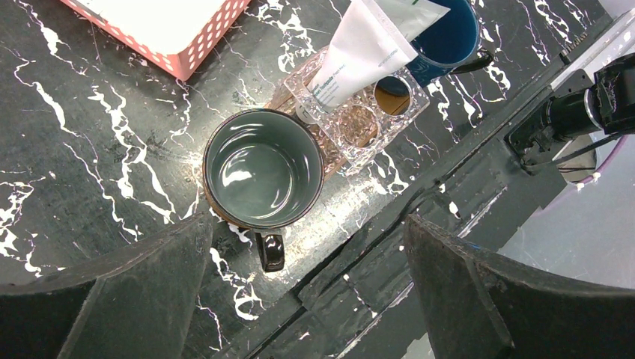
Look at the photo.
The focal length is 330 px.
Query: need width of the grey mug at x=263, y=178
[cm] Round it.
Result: Just about 9 centimetres.
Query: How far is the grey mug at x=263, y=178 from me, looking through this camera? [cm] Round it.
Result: I'd say 32 centimetres.
